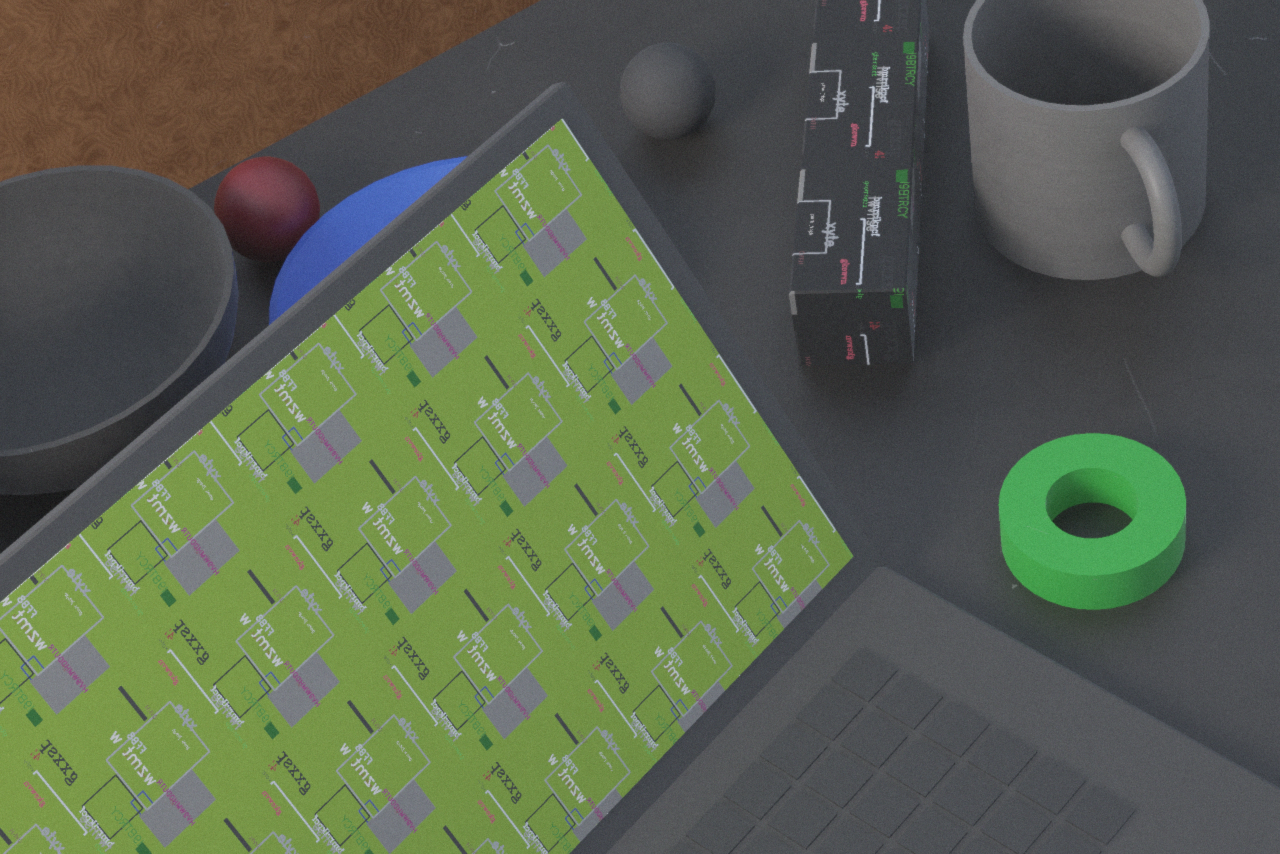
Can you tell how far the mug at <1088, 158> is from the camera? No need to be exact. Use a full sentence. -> The depth of the mug at <1088, 158> is 956 mm.
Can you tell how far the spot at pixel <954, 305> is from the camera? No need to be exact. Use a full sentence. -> The depth of the spot at pixel <954, 305> is 1004 mm.
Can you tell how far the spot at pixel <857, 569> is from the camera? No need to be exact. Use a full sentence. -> The depth of the spot at pixel <857, 569> is 905 mm.
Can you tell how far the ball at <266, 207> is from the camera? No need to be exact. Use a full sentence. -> The depth of the ball at <266, 207> is 1045 mm.
